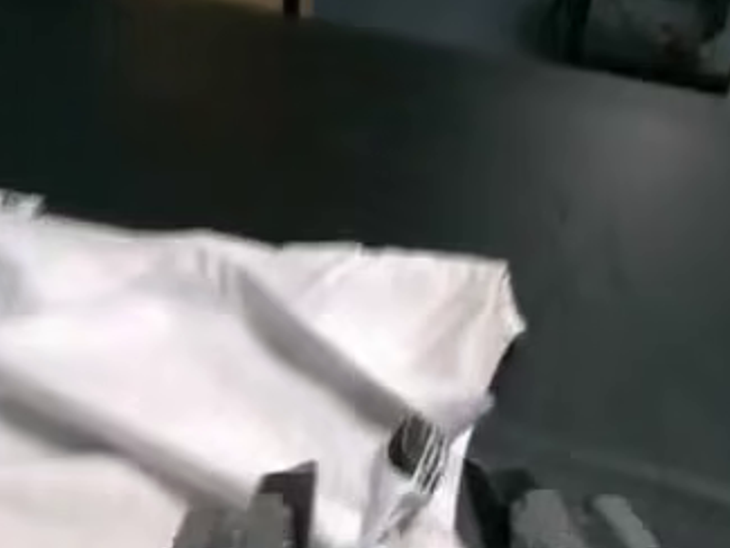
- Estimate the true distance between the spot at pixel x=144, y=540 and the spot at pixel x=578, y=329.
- 21.7 cm
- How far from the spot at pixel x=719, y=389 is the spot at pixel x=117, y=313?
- 26.7 cm
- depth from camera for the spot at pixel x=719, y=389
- 33.2 cm
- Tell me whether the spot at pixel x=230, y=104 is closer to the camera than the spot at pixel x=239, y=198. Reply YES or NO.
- NO
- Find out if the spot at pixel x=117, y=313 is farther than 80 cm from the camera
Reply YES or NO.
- NO
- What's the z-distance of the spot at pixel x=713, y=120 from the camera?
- 51.8 cm
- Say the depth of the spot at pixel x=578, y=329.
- 35.7 cm
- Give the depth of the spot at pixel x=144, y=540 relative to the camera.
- 25.6 cm
